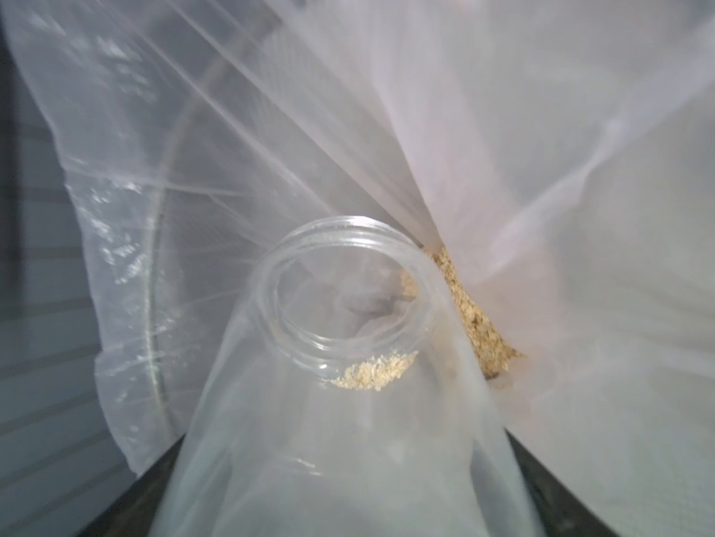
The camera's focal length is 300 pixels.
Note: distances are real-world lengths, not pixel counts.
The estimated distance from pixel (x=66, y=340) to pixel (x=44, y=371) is 3.4 centimeters.
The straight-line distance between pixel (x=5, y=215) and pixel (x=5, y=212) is 0.2 centimeters.
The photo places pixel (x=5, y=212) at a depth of 27.0 centimeters.
